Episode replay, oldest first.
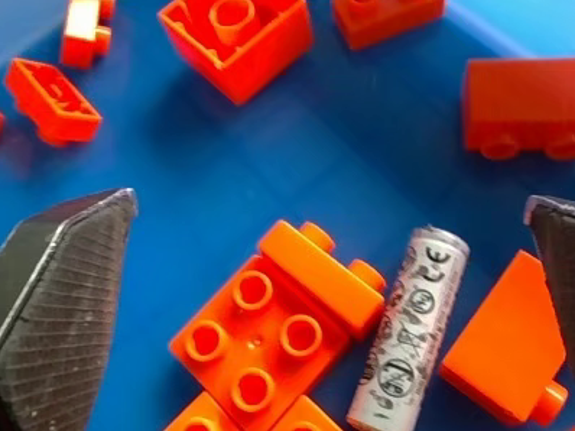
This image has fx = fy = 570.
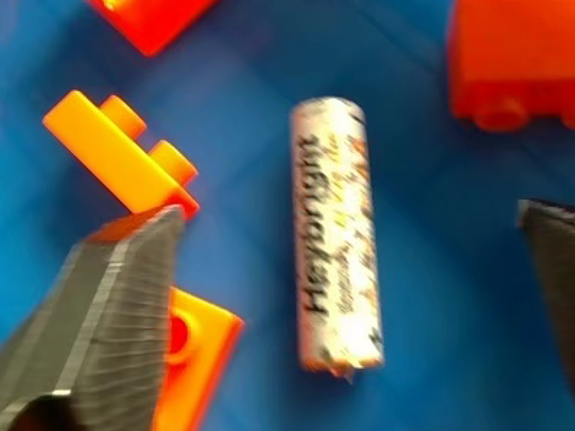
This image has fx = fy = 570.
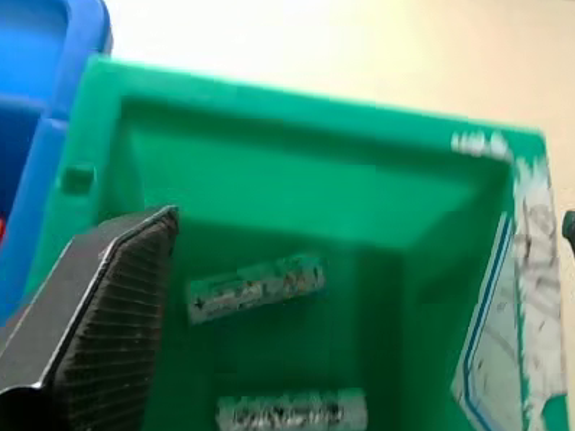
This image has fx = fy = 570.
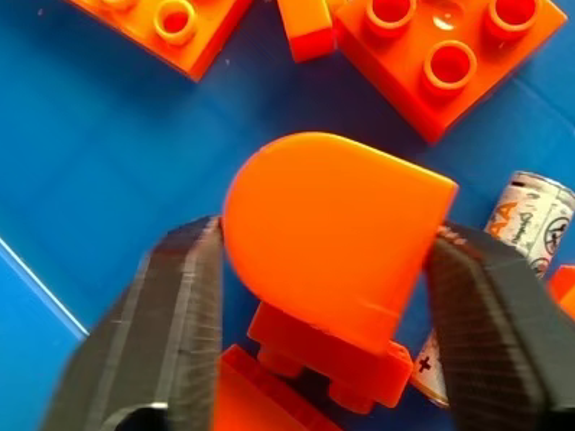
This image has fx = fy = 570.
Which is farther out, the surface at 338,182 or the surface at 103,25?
surface at 103,25
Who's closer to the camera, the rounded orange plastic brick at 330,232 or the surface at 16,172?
rounded orange plastic brick at 330,232
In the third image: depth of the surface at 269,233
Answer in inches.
7.4
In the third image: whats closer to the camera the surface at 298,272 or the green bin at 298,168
green bin at 298,168
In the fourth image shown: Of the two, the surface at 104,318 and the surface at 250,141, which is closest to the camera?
surface at 104,318
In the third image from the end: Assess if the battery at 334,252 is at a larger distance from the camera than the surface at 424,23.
no
